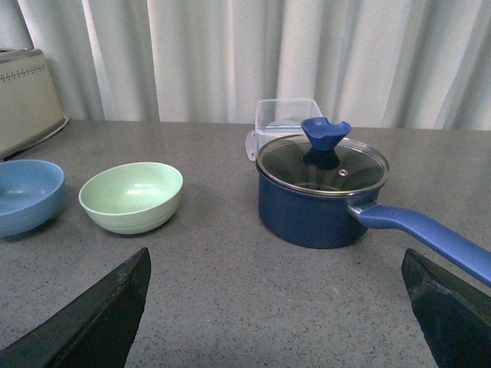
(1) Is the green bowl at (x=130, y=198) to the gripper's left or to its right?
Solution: Left
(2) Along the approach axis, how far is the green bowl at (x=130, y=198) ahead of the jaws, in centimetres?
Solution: ~31.1 cm
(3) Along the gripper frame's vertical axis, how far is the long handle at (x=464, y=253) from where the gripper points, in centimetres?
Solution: 9.4 cm down
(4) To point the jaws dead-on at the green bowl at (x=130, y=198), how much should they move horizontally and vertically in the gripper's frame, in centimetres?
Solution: 18.2 cm left / 17.4 cm down
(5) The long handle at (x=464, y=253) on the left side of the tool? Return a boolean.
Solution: False
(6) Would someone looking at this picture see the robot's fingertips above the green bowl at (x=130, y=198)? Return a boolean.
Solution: False
